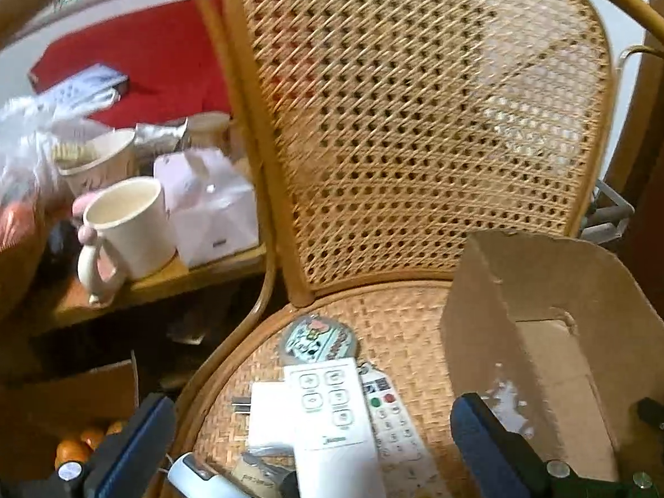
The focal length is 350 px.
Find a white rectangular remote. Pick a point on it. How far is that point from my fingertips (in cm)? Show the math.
Where the fingertips would meet: at (313, 389), depth: about 13.1 cm
White rectangular remote: at (338, 470), depth: about 18.7 cm
Ahead = object depth - fingertip depth = 18.7 - 13.1 = 5.6 cm
Right of the fingertips: about 1.5 cm
Down from the fingertips: about 6.7 cm
Straight-line distance = sqrt(ahead^2 + right^2 + down^2) = sqrt(5.6^2 + 1.5^2 + 6.7^2) = 8.9 cm
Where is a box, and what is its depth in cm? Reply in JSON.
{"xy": [547, 325], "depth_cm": 30.7}
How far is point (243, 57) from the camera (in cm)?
21.5
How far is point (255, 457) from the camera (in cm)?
23.1
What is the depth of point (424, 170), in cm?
29.0
